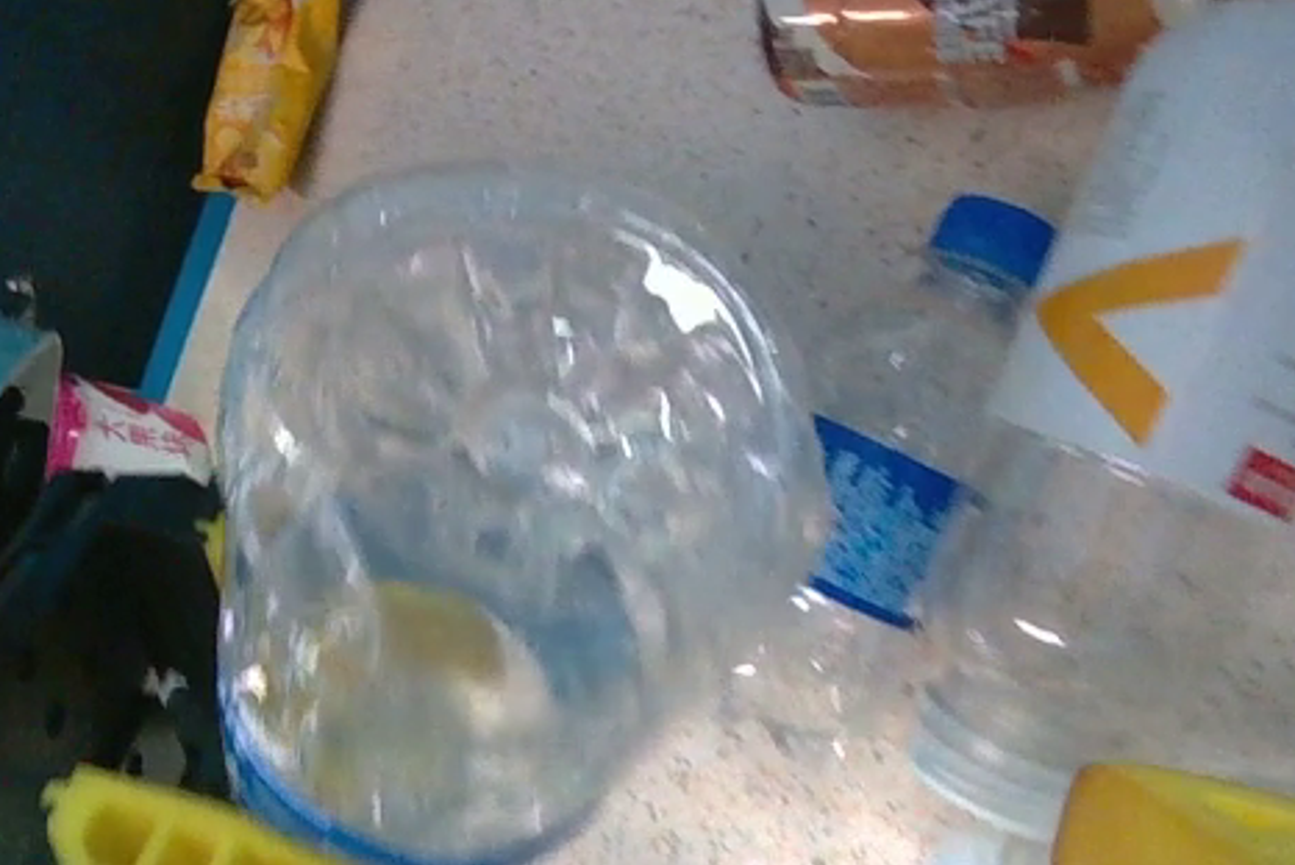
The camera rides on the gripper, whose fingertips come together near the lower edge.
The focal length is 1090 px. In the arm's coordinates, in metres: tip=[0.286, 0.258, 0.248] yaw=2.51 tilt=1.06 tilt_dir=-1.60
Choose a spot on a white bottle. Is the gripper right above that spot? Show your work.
White bottle: at (1199, 298)
Going straight down, the gripper lands at: (1248, 806)
Error right in the image ≈ 0.027 m (measured in the arm's xy plane; from this camera angle, the point appears left of the landing spot)
Error up in the image ≈ 0.095 m
Image right, in the arm's axes = (cos(yaw), sin(yaw)) = (cos(2.51), sin(2.51)) = (-0.807, 0.590)
Image up, in the arm's axes = (-sin(yaw), cos(yaw)) = (-0.590, -0.807)
Move = error right × image right + error up × image up = 0.027 × (-0.807, 0.590) + 0.095 × (-0.590, -0.807) = (-0.078, -0.061) m
New position = tip + move = (0.286, 0.258) + (-0.078, -0.061) = (0.208, 0.197) m
Length of the move = √((-0.078)² + (-0.061)²) = 0.099 m
Lined up (within 0.02 m)? 0.099 ≥ 0.02, so no
